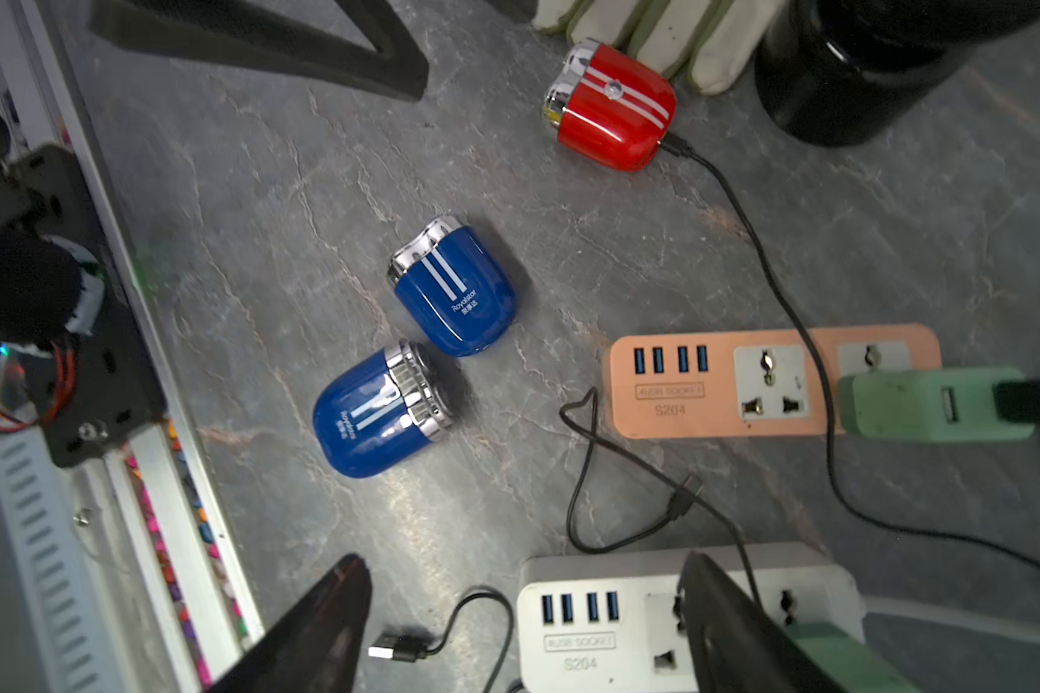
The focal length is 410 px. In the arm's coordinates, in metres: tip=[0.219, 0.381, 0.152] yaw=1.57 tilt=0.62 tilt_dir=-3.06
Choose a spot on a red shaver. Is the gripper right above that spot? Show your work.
Red shaver: at (610, 103)
Where the gripper would land: (535, 486)
Offset right in the picture ≈ 0.042 m
Offset up in the picture ≈ 0.196 m
Picture right, in the arm's axes = (cos(yaw), sin(yaw)) = (cos(1.57), sin(1.57)) = (0.001, 1.000)
Picture up, in the arm's axes = (-sin(yaw), cos(yaw)) = (-1.000, 0.001)
Move = offset right * picture right + offset up * picture up = 0.042 * (0.001, 1.000) + 0.196 * (-1.000, 0.001) = (-0.196, 0.042) m
Goal = tip + move = (0.219, 0.381) + (-0.196, 0.042) = (0.023, 0.423) m
Length of the move = sqrt((-0.196)^2 + 0.042^2) = 0.200 m
Lined up (within 0.02 m)? 0.200 >= 0.02, so no
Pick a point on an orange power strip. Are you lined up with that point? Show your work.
Orange power strip: at (727, 382)
Where the gripper would land: (535, 486)
Offset right in the picture ≈ 0.097 m
Offset up in the picture ≈ 0.053 m
Picture right, in the arm's axes = (cos(yaw), sin(yaw)) = (cos(1.57), sin(1.57)) = (0.001, 1.000)
Picture up, in the arm's axes = (-sin(yaw), cos(yaw)) = (-1.000, 0.001)
Move = offset right * picture right + offset up * picture up = 0.097 * (0.001, 1.000) + 0.053 * (-1.000, 0.001) = (-0.053, 0.097) m
Goal = tip + move = (0.219, 0.381) + (-0.053, 0.097) = (0.166, 0.478) m
Length of the move = sqrt((-0.053)^2 + 0.097^2) = 0.111 m
Lined up (within 0.02 m)? 0.111 >= 0.02, so no
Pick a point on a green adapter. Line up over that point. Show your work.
Green adapter: at (939, 404)
Where the gripper would land: (535, 486)
Offset right in the picture ≈ 0.155 m
Offset up in the picture ≈ 0.041 m
Picture right, in the arm's axes = (cos(yaw), sin(yaw)) = (cos(1.57), sin(1.57)) = (0.001, 1.000)
Picture up, in the arm's axes = (-sin(yaw), cos(yaw)) = (-1.000, 0.001)
Move = offset right * picture right + offset up * picture up = 0.155 * (0.001, 1.000) + 0.041 * (-1.000, 0.001) = (-0.041, 0.155) m
Goal = tip + move = (0.219, 0.381) + (-0.041, 0.155) = (0.178, 0.536) m
Length of the move = sqrt((-0.041)^2 + 0.155^2) = 0.160 m
Lined up to begin with (within 0.02 m)? 0.160 >= 0.02, so no
